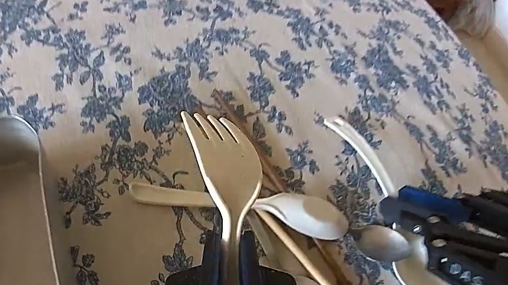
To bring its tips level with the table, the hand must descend 10 cm.
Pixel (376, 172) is 0 cm above the table.
